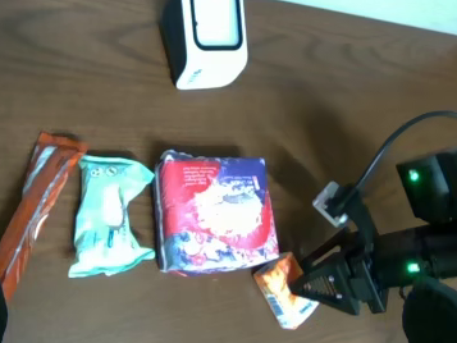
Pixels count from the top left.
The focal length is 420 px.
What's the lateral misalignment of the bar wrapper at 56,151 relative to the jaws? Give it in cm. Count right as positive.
-14.7
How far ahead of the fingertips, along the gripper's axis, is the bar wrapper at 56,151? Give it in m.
0.300
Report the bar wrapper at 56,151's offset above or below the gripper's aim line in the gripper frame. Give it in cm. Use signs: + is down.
11.0
